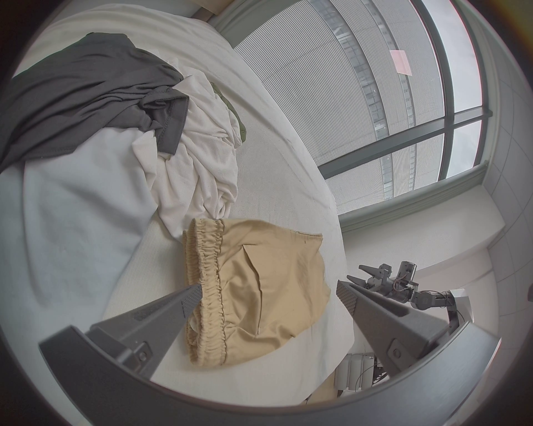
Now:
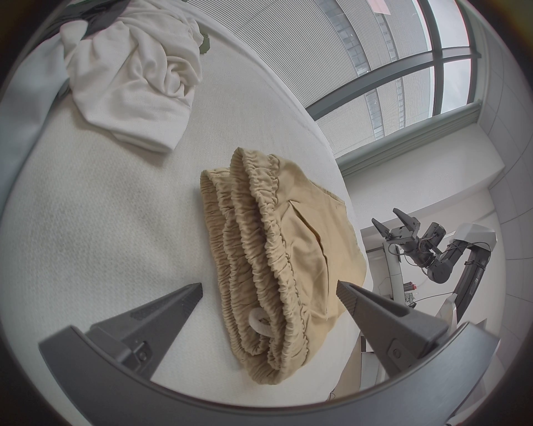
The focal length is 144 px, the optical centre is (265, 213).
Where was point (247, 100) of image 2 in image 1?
[269, 189]
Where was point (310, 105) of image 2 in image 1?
[328, 162]
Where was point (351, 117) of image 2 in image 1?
[363, 178]
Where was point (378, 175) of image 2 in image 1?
[381, 234]
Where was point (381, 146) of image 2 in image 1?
[388, 207]
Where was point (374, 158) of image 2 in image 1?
[379, 217]
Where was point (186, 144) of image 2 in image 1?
hidden
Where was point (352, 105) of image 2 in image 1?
[365, 167]
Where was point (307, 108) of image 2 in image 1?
[323, 165]
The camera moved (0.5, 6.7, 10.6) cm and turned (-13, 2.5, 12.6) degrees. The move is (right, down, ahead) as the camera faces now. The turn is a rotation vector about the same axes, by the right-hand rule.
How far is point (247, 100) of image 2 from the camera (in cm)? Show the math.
Match in image 1: (269, 189)
Lens distortion: too large to triangulate
Depth ≈ 20.6 cm
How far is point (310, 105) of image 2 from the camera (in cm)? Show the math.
Match in image 1: (328, 162)
Lens distortion: too large to triangulate
Depth ≈ 112.3 cm
